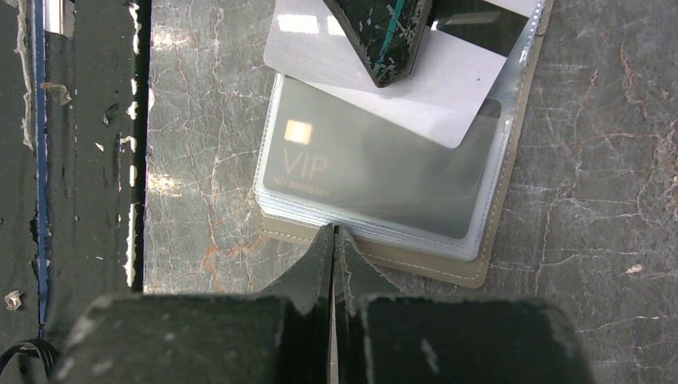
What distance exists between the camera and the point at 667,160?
4.97 inches

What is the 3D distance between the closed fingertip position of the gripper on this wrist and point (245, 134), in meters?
0.063

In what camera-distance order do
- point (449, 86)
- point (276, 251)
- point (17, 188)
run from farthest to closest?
point (17, 188), point (276, 251), point (449, 86)

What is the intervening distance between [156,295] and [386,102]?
4.46 inches

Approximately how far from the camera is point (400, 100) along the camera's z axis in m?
0.130

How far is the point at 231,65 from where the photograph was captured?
16.2cm

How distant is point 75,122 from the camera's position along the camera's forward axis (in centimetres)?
18.7

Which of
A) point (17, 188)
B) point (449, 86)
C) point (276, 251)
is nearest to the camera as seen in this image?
point (449, 86)

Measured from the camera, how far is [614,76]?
0.127 m

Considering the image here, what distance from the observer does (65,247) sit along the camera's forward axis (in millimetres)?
197

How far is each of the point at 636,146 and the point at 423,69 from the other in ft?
0.280

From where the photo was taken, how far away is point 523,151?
0.137 m

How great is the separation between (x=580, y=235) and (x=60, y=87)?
26.3 centimetres

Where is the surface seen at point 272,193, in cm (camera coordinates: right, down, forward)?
(-2.8, 0.0, 14.7)

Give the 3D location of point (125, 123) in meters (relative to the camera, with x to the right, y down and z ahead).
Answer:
(-0.111, -0.036, 0.179)

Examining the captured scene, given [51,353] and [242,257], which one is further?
[51,353]

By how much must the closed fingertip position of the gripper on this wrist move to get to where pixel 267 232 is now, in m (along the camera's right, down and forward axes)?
(-0.032, 0.002, 0.018)

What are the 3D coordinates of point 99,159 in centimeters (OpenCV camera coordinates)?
(-12.9, -1.8, 18.6)

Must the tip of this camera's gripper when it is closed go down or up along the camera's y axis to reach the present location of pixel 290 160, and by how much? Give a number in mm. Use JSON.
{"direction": "up", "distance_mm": 30}

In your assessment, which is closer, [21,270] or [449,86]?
[449,86]

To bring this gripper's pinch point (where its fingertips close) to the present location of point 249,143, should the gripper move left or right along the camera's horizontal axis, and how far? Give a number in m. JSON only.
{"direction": "left", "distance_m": 0.040}

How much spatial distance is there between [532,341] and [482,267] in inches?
4.86

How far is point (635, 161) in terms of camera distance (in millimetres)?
129

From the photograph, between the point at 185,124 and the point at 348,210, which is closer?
the point at 348,210

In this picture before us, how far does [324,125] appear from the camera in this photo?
140mm

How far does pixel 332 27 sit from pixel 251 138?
64mm

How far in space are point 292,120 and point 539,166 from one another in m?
0.101
